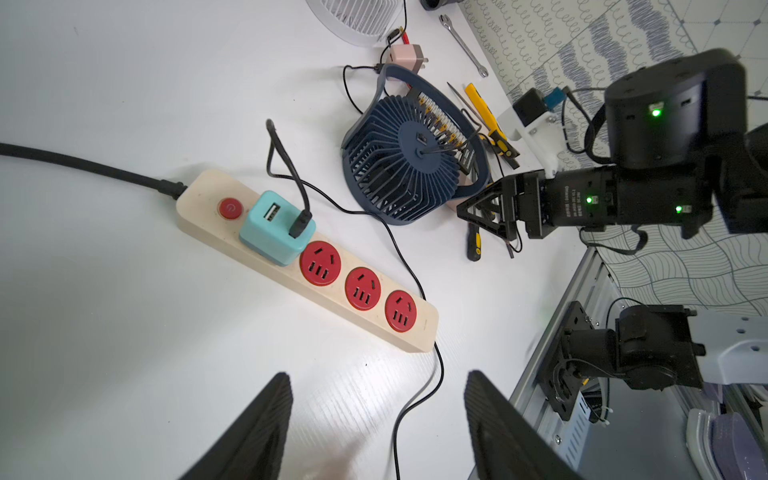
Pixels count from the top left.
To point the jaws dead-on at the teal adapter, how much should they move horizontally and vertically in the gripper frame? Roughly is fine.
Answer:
Go 7 cm to the left and 1 cm up.
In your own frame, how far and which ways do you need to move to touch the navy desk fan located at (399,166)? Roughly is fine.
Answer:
About 2 cm to the right, 2 cm up and 21 cm forward.
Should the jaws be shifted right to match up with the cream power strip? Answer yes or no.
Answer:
yes
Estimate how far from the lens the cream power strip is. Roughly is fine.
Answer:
About 26 cm.
